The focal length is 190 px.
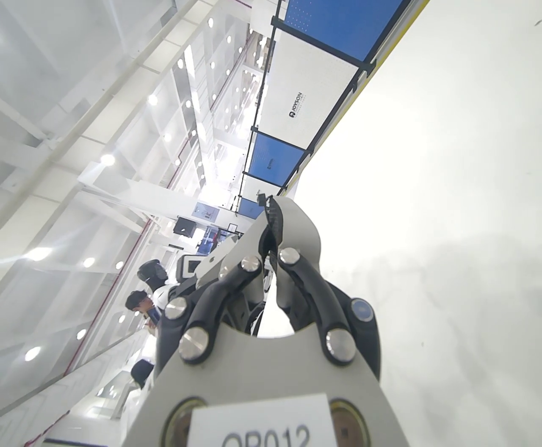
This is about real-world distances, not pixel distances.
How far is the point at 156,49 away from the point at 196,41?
3.165 ft

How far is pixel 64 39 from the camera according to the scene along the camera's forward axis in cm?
254.8

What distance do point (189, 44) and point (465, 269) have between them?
546.1 cm

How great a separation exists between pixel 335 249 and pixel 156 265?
5.078 feet

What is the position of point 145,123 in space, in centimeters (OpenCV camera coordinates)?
(-287.3, -178.0, 390.6)

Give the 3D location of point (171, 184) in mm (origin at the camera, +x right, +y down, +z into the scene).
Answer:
(-2921, -660, 4902)

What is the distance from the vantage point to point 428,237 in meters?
0.158

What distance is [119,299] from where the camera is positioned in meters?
4.503

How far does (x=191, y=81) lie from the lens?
14.365 feet

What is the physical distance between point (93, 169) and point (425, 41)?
4251 mm

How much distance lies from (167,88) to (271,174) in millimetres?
3086

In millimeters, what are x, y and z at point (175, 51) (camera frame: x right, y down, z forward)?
(-2071, -3026, 3615)

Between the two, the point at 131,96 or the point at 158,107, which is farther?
the point at 158,107

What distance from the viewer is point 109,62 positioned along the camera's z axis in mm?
3146

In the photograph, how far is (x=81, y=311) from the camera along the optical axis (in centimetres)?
409.3

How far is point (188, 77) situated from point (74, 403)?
7267mm

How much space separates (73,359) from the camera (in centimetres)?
407.2

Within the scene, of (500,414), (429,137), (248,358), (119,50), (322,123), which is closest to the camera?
(248,358)

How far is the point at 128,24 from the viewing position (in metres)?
3.216

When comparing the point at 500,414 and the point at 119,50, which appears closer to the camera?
the point at 500,414

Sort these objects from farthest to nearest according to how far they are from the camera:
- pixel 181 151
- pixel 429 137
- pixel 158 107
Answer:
pixel 181 151 → pixel 158 107 → pixel 429 137

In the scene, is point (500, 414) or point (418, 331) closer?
point (500, 414)

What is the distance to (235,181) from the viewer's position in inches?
229.29
